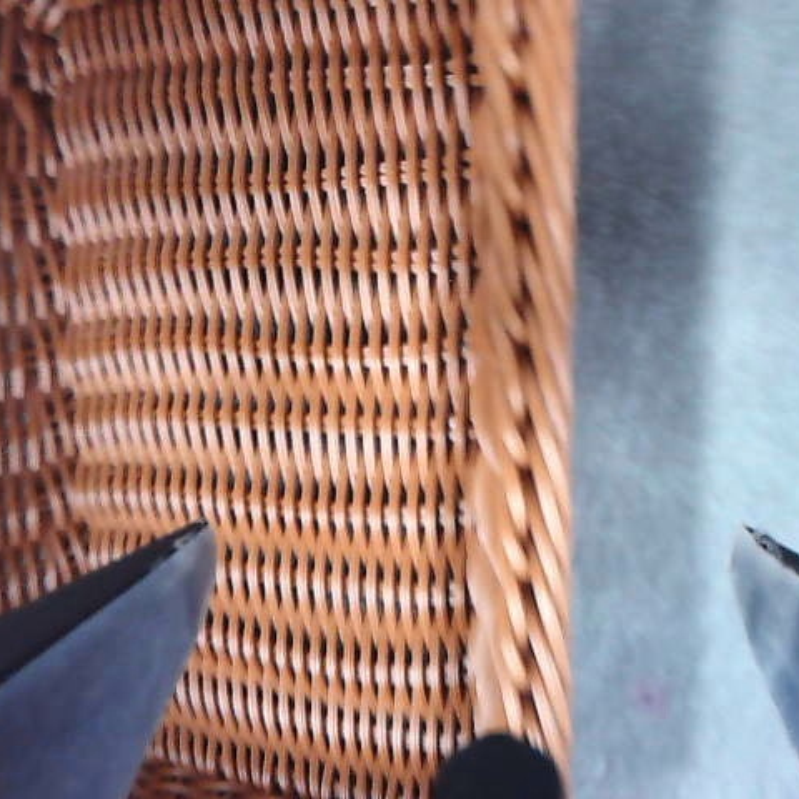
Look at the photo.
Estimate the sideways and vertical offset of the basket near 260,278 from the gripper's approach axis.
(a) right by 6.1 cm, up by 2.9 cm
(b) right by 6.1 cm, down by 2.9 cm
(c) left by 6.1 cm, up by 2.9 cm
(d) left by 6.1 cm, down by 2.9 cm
c
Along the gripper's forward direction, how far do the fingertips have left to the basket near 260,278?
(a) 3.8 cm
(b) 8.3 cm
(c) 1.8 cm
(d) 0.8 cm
b
